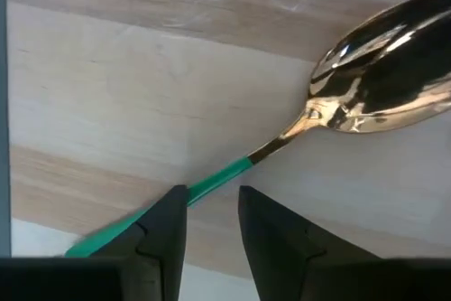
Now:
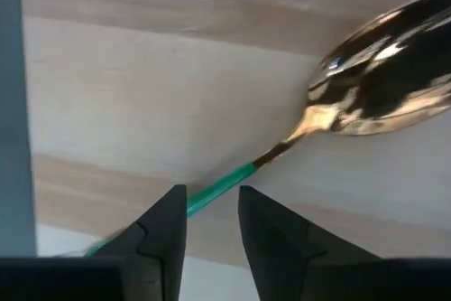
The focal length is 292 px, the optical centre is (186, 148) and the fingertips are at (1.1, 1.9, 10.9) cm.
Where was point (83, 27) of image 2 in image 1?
[69, 18]
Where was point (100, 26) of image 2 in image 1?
[87, 17]
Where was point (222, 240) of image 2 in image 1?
[215, 246]
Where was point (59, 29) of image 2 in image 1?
[44, 18]
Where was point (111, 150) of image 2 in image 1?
[92, 145]
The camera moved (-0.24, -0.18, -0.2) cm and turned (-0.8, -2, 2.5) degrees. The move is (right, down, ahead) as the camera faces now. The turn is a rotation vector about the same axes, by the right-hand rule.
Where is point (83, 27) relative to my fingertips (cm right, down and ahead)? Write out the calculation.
Match in image 1: (69, 18)
Lens distortion: small
Corrected for the turn = (69, 18) rotated by (0.8, 2, -2.5) degrees = (74, 20)
Disparity in x = 74 - 83 = -9 px, too small to triangulate
Depth by eye ≈ 10.1 cm
Right of the camera = (x - centre x) × depth / focal length = (83 - 186) × 10.1 / 292 = -3.6 cm
Down from the camera = (y - centre y) × depth / focal length = (27 - 148) × 10.1 / 292 = -4.2 cm
From the fingertips = (right, down, depth) - fingertips = (-3.6, -4.2, 10.1) - (1.1, 1.9, 10.9) = (-4.7, -6.1, -0.8) cm
Between the fingers? no
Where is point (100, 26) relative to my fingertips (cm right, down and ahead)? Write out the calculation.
Match in image 1: (87, 17)
Lens distortion: small
Corrected for the turn = (87, 17) rotated by (0.8, 2, -2.5) degrees = (92, 18)
Disparity in x = 92 - 100 = -8 px, too small to triangulate
Depth by eye ≈ 10.0 cm
Right of the camera = (x - centre x) × depth / focal length = (100 - 186) × 10.0 / 292 = -2.9 cm
Down from the camera = (y - centre y) × depth / focal length = (26 - 148) × 10.0 / 292 = -4.2 cm
From the fingertips = (right, down, depth) - fingertips = (-2.9, -4.2, 10.0) - (1.1, 1.9, 10.9) = (-4.0, -6.1, -0.9) cm
Between the fingers? no
